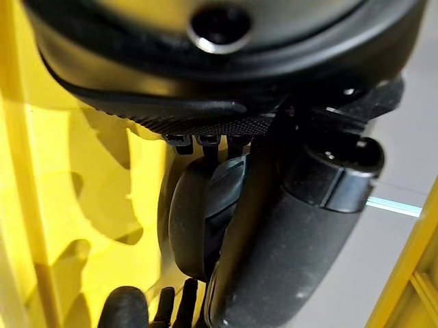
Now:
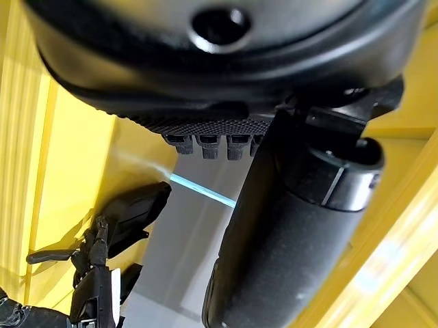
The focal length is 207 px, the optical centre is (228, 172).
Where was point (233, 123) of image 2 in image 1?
on the gripper
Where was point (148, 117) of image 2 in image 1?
on the gripper
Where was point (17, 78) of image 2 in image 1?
out of view
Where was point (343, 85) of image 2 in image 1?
on the gripper
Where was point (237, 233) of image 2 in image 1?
on the gripper
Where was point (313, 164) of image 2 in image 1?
on the gripper
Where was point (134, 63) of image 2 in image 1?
on the gripper
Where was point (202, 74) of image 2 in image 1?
on the gripper
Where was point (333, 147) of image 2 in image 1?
on the gripper
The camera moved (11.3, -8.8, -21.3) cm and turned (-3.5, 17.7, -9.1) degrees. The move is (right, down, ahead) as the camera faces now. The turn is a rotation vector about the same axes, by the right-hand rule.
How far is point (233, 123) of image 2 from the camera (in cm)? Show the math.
Same point in image 1: it moves with the camera, so can't triangulate
Depth ≈ 8.5 cm
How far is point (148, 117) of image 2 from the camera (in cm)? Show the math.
Same point in image 1: it moves with the camera, so can't triangulate
Depth ≈ 8.1 cm
